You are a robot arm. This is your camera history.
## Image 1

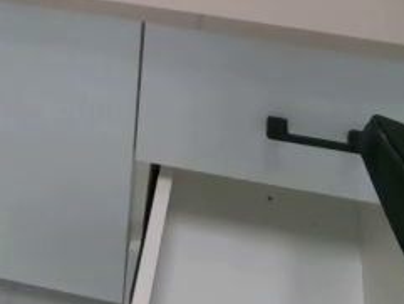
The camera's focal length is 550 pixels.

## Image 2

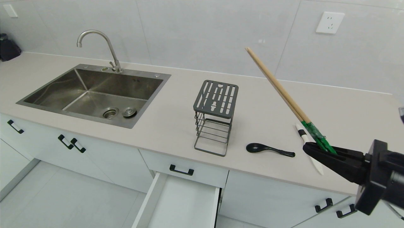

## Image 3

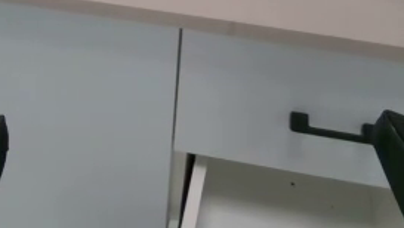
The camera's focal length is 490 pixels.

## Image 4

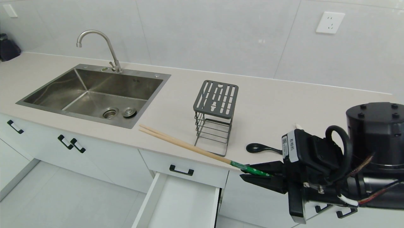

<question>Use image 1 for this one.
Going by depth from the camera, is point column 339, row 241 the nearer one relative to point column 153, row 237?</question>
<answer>no</answer>
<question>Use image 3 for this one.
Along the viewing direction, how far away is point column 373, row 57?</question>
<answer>0.452m</answer>
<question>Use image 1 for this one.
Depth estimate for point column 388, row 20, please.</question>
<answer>0.467m</answer>
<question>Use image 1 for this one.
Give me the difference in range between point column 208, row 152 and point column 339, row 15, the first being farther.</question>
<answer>0.126m</answer>
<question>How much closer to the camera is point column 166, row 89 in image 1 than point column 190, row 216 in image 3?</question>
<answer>0.131m</answer>
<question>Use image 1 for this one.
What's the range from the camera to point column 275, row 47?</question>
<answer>0.477m</answer>
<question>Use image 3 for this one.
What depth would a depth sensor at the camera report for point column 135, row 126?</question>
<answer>0.594m</answer>
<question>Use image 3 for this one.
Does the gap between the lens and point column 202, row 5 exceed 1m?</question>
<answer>no</answer>
